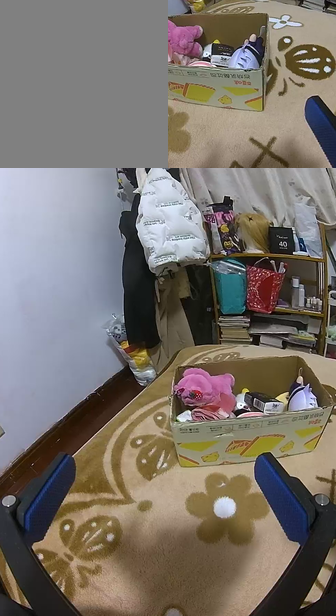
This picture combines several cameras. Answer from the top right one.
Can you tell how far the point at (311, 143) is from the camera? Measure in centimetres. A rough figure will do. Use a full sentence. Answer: The point at (311, 143) has a depth from the camera of 28 cm.
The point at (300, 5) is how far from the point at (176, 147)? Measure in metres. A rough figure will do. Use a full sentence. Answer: The real-world distance between the point at (176, 147) and the point at (300, 5) is approximately 1.19 m.
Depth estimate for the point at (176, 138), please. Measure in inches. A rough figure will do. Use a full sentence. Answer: From where the picture was taken, the point at (176, 138) is about 11 in away.
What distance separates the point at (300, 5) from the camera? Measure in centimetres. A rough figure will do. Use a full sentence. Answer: Along the camera's viewing axis, the point at (300, 5) is 117 cm out.
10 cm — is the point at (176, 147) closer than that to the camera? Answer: No.
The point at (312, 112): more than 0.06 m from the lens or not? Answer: Yes.
